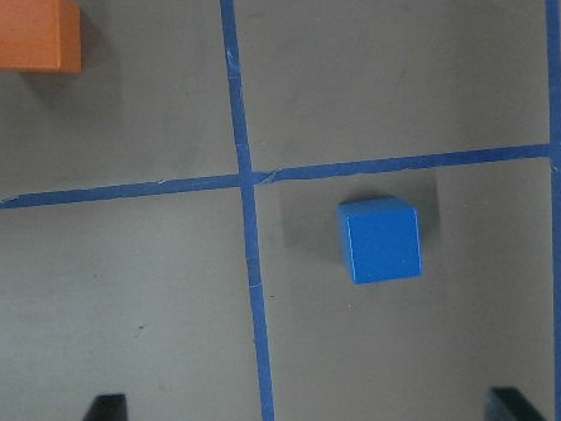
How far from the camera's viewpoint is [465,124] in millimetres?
446

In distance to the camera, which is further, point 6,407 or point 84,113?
point 6,407

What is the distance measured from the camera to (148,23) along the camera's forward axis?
424 millimetres

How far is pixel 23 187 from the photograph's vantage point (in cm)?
44.0

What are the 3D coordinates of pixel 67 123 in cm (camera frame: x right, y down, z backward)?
(-15.9, -6.5, -43.3)

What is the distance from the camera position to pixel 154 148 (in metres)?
0.44

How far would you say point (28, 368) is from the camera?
1.523ft

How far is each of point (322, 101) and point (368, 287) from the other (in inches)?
5.84

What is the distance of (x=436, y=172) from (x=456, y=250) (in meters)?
0.06

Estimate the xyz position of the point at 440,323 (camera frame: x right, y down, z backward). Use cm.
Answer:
(12.6, 8.9, -47.2)

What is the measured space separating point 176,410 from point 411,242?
0.23 metres

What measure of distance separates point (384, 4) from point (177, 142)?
0.601 ft

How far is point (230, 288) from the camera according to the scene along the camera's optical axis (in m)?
0.46

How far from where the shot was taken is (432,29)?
0.43 m

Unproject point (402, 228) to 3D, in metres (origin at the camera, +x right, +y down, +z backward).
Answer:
(0.083, 0.012, -0.406)

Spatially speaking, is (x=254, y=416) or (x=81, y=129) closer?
(x=81, y=129)

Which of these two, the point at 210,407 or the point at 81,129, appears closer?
the point at 81,129

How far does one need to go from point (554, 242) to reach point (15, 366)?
43.4cm

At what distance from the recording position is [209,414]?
0.48 meters

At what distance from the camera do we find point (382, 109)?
44.1 centimetres

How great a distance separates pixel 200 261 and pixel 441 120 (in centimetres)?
21.2
